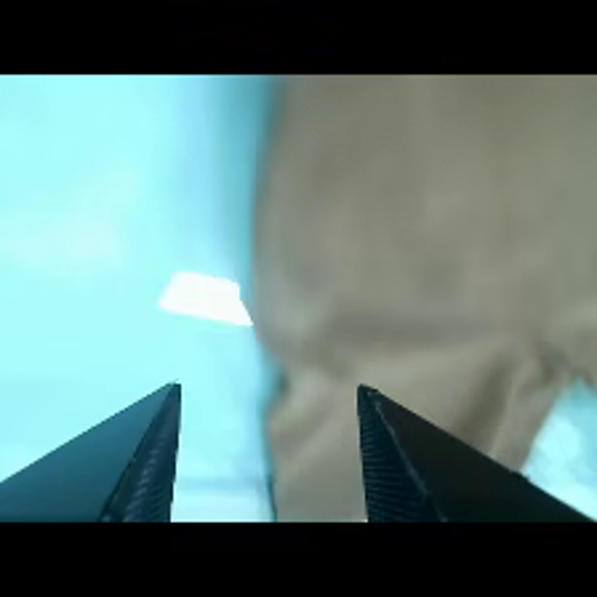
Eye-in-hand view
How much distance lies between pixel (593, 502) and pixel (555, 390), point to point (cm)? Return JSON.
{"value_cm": 21.4}
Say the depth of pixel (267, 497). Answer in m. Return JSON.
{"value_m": 0.346}
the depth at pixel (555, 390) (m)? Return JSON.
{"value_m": 0.390}
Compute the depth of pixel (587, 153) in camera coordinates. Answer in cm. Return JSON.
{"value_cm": 26.7}
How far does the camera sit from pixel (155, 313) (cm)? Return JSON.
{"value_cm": 23.7}
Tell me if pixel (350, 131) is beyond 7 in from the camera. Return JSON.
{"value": true}
